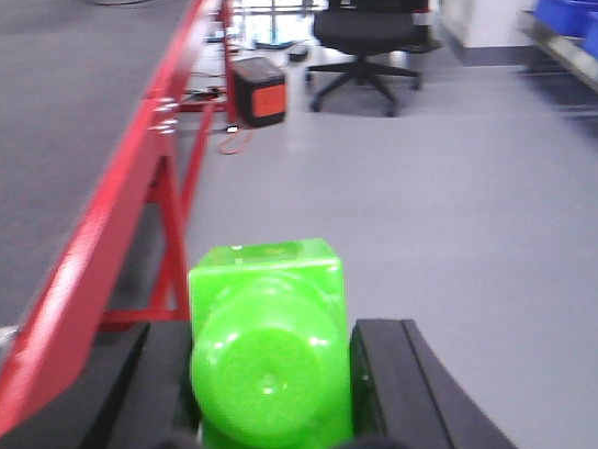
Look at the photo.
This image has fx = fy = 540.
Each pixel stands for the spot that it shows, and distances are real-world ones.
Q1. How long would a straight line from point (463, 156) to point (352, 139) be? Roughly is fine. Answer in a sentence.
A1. Going straight from point (463, 156) to point (352, 139) covers 0.5 m.

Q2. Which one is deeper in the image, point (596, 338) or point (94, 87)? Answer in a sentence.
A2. Between point (596, 338) and point (94, 87), the one that lies farther from the camera is point (596, 338).

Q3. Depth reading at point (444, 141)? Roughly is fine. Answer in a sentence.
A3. From the lens, point (444, 141) is about 2.4 m away.

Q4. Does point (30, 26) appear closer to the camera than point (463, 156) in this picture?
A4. yes

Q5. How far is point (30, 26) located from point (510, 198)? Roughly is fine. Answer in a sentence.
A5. The Euclidean distance from point (30, 26) to point (510, 198) measures 1.7 m.

